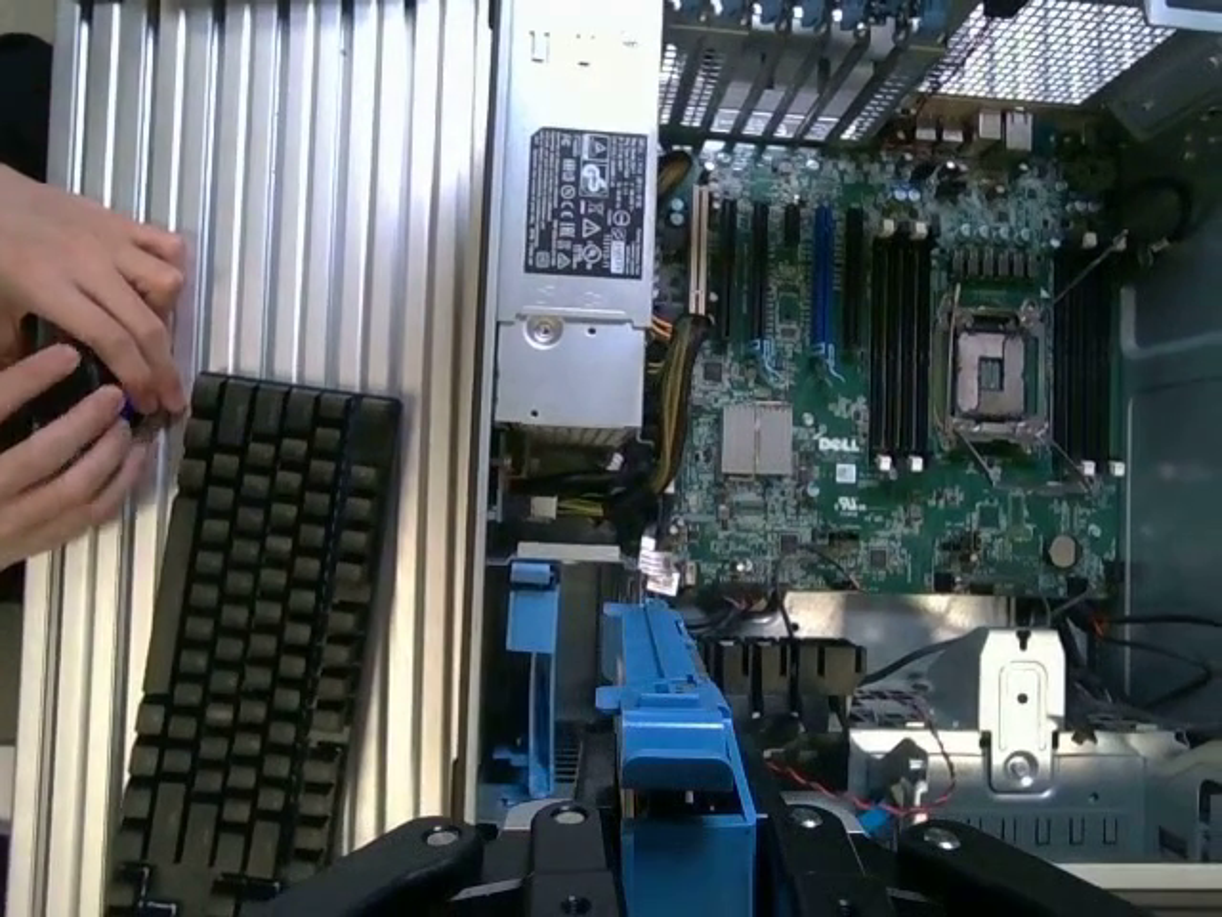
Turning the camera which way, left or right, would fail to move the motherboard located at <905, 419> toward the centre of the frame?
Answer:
Left.
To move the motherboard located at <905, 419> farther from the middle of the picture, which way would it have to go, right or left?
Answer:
Right.
